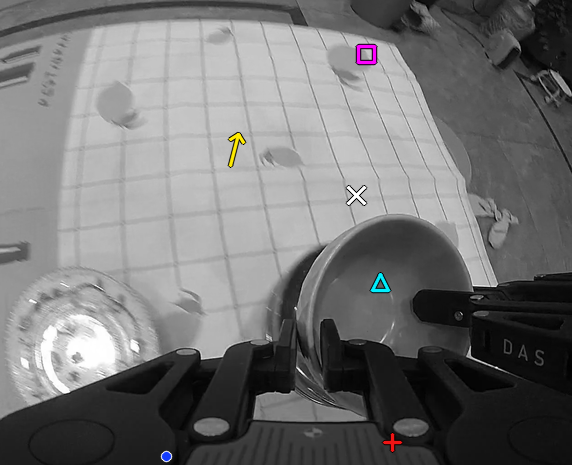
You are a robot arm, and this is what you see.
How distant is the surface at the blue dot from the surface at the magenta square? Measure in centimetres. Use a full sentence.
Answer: The 3D distance between the surface at the magenta square and the surface at the blue dot comes to 60.8 centimetres.
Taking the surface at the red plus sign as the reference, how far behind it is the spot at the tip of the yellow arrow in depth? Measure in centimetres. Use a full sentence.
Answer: The depth of the spot at the tip of the yellow arrow minus the depth of the surface at the red plus sign comes out to 33.0 centimetres.
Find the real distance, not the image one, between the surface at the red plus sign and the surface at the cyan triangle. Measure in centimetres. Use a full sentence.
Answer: The straight-line distance between the surface at the red plus sign and the surface at the cyan triangle is 14.0 centimetres.
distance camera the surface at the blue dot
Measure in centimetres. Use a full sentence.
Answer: Seen from the camera, the surface at the blue dot lies at a depth of 4.8 centimetres.
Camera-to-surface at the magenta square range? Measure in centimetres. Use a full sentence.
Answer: As far as I can tell, the surface at the magenta square is 52.1 centimetres from the camera.
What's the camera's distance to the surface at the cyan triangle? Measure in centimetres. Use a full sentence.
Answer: In camera coordinates, the surface at the cyan triangle has a depth of 18.9 centimetres.
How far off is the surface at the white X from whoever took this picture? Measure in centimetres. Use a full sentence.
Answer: The surface at the white X sits 39.9 centimetres from the camera.
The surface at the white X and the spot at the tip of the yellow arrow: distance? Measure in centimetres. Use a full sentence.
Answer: Taking depth into account, the surface at the white X and the spot at the tip of the yellow arrow are 15.7 centimetres apart.
